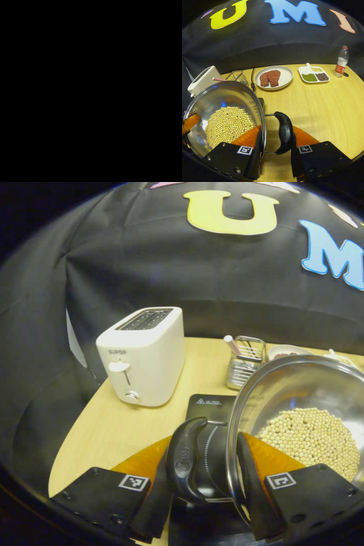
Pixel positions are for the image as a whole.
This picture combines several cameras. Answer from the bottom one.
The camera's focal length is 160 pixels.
the white toaster at (142,356) observed depth (centimetres):
26
depth reading for pixel (93,315) (centimetres):
57
camera depth of pixel (119,345) (centimetres):
25
camera distance difference pixel (248,370) vs the pot at (311,419) (centimetres):
17
pixel (331,365) observed depth (centimetres):
17
distance pixel (234,284) to the pot at (311,419) (centimetres):
48
closer to camera (pixel (234,284) vs pixel (92,354)):
pixel (234,284)
depth to pixel (138,384) (centimetres):
30
